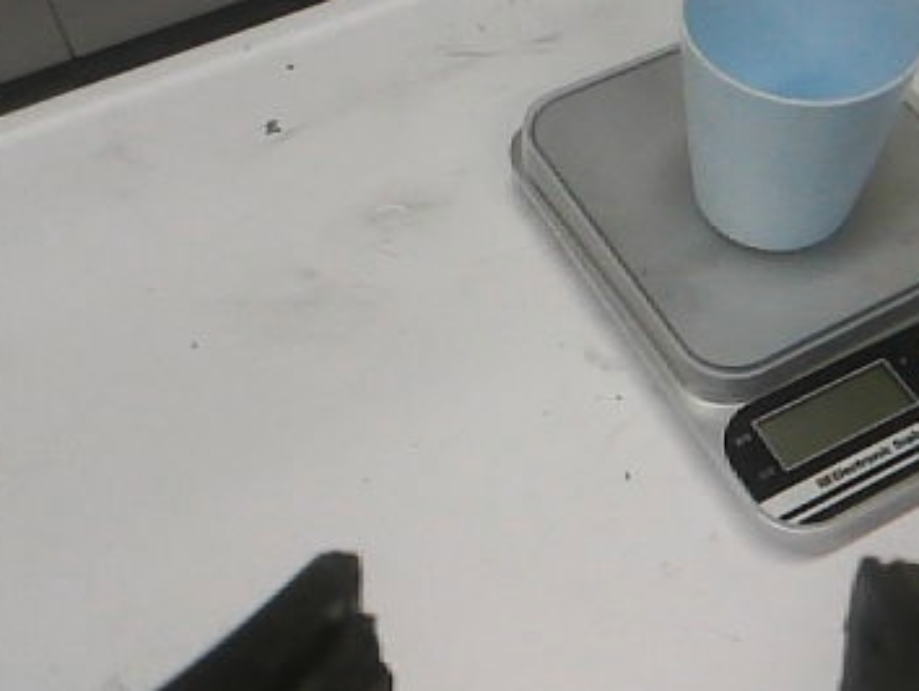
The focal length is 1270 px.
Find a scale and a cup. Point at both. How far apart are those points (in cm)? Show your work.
Scale: at (852, 372), depth ≈ 42.8 cm
Cup: at (800, 24), depth ≈ 42.0 cm
Offset in the image plane ≈ 11.6 cm
Depth offset = 42.8 - 42.0 = 0.8 cm
Total distance = √(offset in the image plane² + depth offset²) = √(11.6² + 0.8²) = 11.6 cm
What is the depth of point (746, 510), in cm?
42.0
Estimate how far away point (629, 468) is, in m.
0.43
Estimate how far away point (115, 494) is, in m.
0.42
